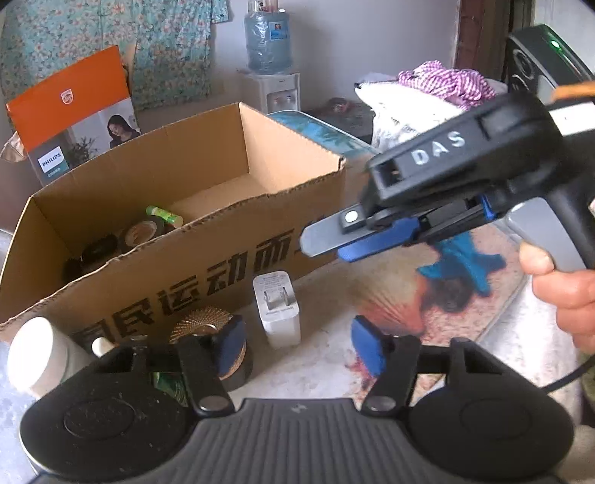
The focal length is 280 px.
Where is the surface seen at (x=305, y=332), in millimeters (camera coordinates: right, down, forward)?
(7, 79, 238)

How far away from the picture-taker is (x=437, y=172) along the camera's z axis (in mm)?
90

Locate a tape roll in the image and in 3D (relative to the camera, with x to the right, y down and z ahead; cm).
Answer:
(142, 233), at (-19.8, -1.3, 32.4)

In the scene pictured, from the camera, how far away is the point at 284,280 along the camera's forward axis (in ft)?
0.714

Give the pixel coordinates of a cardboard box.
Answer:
[204, 262]

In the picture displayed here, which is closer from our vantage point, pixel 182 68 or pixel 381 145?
pixel 381 145

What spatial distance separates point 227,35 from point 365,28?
105.3 centimetres

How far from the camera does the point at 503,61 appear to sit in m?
2.386

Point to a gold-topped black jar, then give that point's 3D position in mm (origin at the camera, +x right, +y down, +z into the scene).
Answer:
[193, 323], at (-78, 60, 195)

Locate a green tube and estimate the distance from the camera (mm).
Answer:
[165,216], 339 mm

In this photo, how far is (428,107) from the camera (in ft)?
1.610

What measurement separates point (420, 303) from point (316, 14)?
1.996m

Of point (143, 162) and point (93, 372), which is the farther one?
point (143, 162)

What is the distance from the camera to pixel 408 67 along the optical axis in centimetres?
205.7

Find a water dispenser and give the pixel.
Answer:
(271,60)

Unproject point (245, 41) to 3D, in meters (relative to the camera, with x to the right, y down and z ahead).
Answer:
(-0.318, -1.239, 1.399)

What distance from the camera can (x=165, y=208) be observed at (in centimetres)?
37.5

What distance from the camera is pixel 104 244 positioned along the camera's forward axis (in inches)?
12.24

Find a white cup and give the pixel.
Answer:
(38, 353)

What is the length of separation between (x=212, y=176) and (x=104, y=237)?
180 millimetres

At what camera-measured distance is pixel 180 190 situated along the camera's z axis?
14.86 inches

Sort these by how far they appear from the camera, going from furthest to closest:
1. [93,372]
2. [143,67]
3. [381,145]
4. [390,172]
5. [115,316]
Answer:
[143,67], [381,145], [115,316], [390,172], [93,372]

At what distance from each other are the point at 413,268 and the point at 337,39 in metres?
2.025
